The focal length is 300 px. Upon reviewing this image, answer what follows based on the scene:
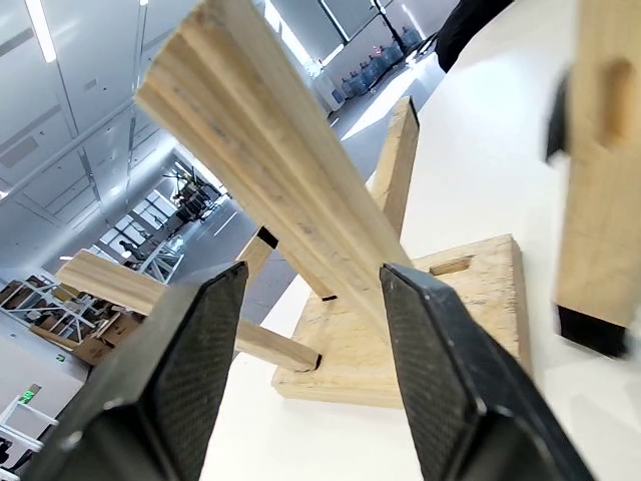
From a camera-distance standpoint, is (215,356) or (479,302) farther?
(479,302)

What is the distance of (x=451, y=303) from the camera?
0.221 feet

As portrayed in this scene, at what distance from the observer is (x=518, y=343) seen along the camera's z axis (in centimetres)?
17.5

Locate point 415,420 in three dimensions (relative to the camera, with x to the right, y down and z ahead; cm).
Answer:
(2.3, 4.0, 7.4)

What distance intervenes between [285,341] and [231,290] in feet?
0.673

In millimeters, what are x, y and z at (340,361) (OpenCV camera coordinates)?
(17, 95, 274)

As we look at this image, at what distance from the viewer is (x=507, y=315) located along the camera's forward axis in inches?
7.38

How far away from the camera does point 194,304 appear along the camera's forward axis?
6.7cm

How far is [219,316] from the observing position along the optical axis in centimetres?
7.9

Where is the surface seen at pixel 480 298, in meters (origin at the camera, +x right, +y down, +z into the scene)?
(0.111, 0.029, 0.211)

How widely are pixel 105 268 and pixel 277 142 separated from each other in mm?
180

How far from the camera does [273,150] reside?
9.7 cm

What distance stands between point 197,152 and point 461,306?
91mm

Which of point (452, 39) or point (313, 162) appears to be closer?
point (313, 162)

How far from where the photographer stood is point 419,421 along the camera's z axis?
0.071 m

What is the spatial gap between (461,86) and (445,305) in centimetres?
72.3

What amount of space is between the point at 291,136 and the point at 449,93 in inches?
27.44

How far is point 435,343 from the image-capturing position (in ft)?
0.201

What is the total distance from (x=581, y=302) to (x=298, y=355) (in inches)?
8.41

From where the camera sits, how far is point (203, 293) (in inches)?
2.78

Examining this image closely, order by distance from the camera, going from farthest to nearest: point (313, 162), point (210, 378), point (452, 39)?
1. point (452, 39)
2. point (313, 162)
3. point (210, 378)

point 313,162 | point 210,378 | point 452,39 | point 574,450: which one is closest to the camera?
point 574,450

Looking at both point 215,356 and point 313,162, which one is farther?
point 313,162
